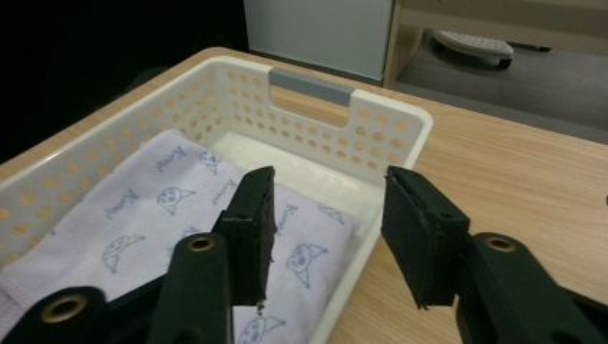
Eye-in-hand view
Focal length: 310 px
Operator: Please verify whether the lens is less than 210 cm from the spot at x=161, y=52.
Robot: Yes
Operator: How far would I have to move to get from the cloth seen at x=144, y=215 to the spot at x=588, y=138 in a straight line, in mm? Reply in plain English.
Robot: The direct distance between the cloth seen at x=144, y=215 and the spot at x=588, y=138 works out to 1541 mm.
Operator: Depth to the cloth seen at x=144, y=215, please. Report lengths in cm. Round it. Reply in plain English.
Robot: From where the picture was taken, the cloth seen at x=144, y=215 is about 23 cm away.
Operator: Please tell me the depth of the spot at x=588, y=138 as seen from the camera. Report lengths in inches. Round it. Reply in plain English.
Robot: Relative to the camera, the spot at x=588, y=138 sits at a depth of 46 in.
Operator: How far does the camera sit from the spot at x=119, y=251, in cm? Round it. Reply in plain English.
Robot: The distance from the camera to the spot at x=119, y=251 is 21 cm.
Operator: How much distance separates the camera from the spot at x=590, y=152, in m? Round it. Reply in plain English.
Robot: The range from the camera to the spot at x=590, y=152 is 0.31 m.
